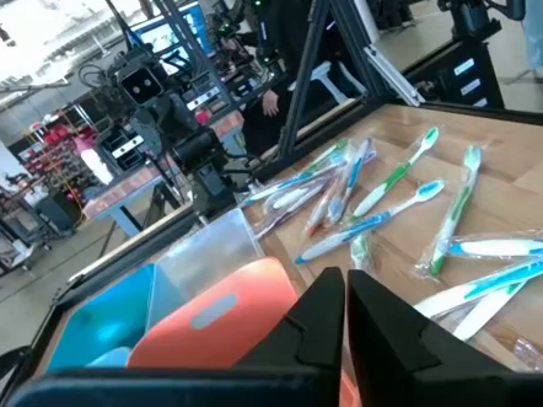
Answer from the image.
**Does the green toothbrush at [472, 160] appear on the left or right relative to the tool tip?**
right

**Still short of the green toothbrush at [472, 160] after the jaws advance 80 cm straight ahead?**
No.

